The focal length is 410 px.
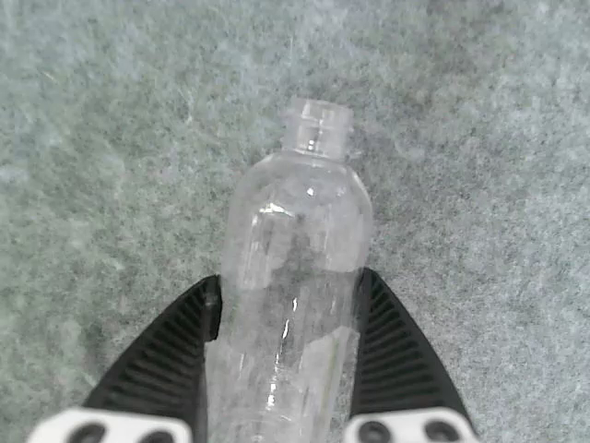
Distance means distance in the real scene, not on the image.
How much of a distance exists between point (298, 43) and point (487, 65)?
6.8 centimetres

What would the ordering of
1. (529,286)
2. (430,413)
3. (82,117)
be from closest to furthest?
(430,413) → (82,117) → (529,286)

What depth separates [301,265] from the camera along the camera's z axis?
0.134 metres

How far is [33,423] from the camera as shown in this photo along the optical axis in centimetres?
13.8

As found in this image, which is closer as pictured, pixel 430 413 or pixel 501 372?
pixel 430 413

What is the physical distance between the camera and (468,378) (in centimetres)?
17.5

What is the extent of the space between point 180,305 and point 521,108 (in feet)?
0.445

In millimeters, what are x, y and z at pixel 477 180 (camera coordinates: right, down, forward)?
(65, -16, 155)

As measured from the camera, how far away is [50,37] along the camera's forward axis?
117 millimetres

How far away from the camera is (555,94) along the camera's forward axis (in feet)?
0.508

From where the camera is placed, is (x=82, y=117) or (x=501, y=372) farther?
(x=501, y=372)

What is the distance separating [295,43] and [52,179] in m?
0.084

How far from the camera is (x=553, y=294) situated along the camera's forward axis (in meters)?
0.175

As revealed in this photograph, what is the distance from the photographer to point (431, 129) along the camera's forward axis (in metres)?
0.147

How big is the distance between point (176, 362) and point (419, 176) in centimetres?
10.2

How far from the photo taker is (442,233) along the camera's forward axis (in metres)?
0.157

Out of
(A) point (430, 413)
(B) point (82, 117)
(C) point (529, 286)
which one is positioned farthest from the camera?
(C) point (529, 286)

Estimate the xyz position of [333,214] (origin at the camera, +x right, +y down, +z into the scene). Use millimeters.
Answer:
(9, -3, 133)

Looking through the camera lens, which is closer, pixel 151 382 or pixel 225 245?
pixel 151 382

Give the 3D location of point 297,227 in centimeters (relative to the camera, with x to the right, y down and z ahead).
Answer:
(-0.2, 0.2, 13.1)

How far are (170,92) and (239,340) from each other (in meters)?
0.081

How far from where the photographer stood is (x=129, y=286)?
135 mm

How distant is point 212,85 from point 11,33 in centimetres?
5.6
